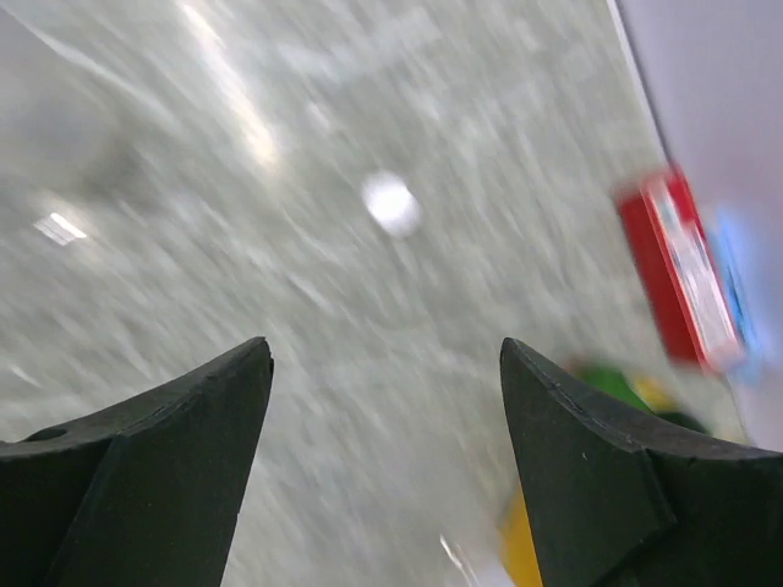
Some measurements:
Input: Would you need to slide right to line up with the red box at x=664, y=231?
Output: yes
